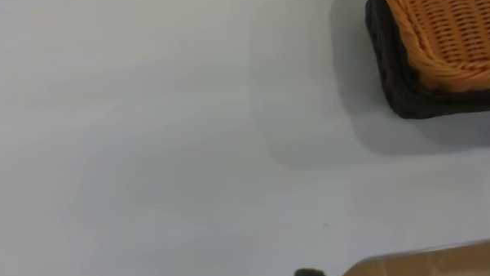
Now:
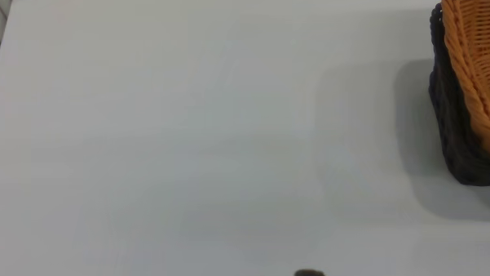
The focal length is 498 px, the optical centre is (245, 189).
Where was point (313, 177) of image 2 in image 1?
[252, 125]
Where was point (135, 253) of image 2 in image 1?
[72, 223]
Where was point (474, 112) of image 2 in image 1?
[409, 46]
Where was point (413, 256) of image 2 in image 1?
[357, 197]
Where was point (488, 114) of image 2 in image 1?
[424, 49]
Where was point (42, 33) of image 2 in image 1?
out of view
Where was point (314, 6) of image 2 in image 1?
out of view
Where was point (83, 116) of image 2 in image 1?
out of view
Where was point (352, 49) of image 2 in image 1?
out of view
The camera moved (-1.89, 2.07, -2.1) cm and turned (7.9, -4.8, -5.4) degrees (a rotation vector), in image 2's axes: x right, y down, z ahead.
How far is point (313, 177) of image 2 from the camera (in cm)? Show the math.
Same point in image 1: (252, 125)
Lens distortion: small
Without the rotation = (252, 125) rotated by (-7.9, 4.8, 5.4) degrees = (296, 197)
Shift in y = 197 - 177 = 20 px
Pixels from centre = 197 - 189 = 8 px
Depth = (focal length × move down - pixels from centre × move ahead) / shift = (498 × 2.07 - 8 × (-2.1)) / 20 = (1030.86 - (-16.8)) / 20 = 1047.66 / 20 = 52.4 cm
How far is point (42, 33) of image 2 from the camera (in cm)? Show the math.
Same point in image 1: out of view, so can't triangulate
Depth by eye ≈ 62.6 cm
